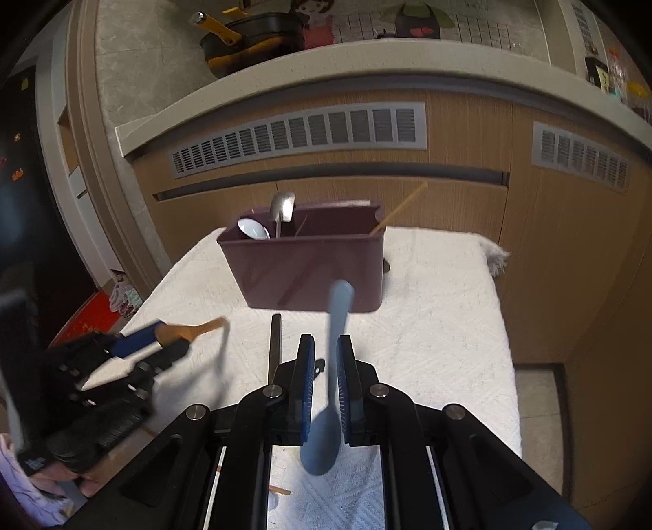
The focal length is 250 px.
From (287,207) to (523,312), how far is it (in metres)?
0.573

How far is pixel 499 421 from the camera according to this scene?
15.6cm

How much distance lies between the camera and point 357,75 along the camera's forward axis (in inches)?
11.66

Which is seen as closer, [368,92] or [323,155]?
[368,92]

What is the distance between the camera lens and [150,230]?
67.1 cm

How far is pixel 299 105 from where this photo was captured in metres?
0.362

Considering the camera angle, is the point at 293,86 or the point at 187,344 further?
the point at 293,86

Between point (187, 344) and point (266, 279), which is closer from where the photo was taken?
point (187, 344)

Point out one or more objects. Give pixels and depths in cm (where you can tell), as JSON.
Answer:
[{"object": "blue spoon", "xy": [330, 367]}, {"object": "caddy", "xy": [309, 265], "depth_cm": 26.4}]

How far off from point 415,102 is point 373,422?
41.5cm

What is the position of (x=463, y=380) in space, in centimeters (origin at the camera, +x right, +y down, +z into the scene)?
(13.4, 10.1, 20.1)

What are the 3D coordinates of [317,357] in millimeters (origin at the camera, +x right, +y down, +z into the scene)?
(-7, 85, 254)

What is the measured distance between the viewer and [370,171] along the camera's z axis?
1.358 ft

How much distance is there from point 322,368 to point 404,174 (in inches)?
13.53

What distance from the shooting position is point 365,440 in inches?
2.62

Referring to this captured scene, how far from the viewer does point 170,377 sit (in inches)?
9.73

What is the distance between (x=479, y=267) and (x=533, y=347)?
465 mm

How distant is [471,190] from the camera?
1.182 feet
